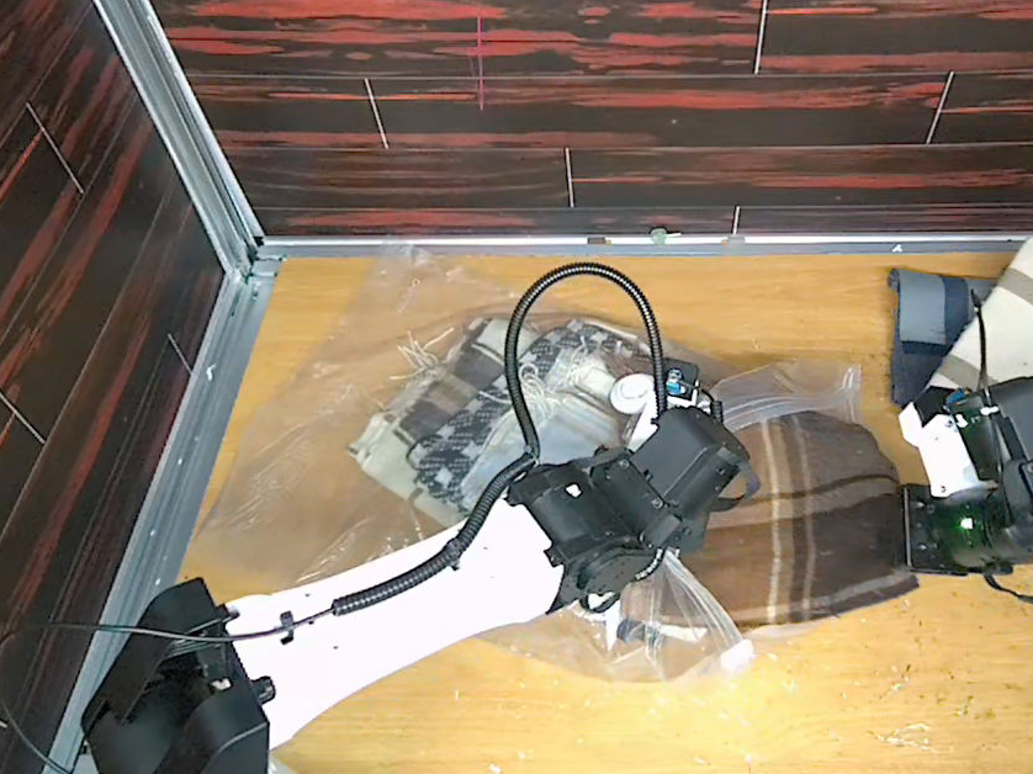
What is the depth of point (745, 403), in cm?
83.7
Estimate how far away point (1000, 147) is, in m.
1.14
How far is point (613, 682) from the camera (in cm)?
83.0
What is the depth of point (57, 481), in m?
0.89
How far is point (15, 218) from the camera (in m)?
0.81
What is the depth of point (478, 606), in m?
0.51
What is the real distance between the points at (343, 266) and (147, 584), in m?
0.46
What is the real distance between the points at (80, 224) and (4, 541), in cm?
31.4
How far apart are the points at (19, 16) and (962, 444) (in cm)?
89.6
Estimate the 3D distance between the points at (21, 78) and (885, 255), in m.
1.00
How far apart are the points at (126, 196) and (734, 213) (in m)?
0.73
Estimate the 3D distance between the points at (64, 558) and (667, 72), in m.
0.81
